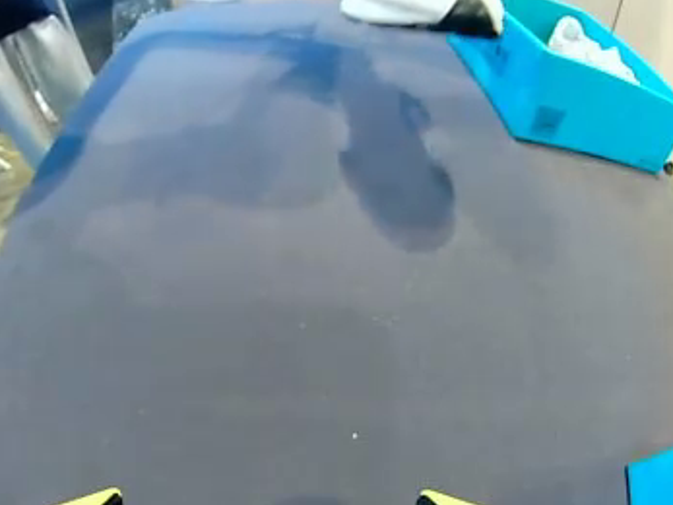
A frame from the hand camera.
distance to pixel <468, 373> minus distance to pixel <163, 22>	-48 cm
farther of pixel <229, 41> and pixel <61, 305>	pixel <229, 41>
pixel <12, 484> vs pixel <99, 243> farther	pixel <99, 243>
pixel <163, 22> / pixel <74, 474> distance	92 cm
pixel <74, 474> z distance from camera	23 cm
